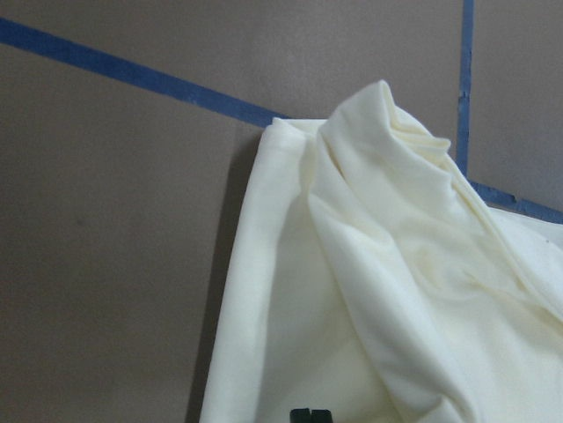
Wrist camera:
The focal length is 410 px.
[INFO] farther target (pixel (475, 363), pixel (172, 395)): Pixel (475, 363).
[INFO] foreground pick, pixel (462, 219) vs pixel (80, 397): Pixel (80, 397).
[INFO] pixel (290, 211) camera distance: 19 cm.
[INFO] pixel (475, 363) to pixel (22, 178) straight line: 23 cm.
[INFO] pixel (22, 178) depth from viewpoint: 15 cm.
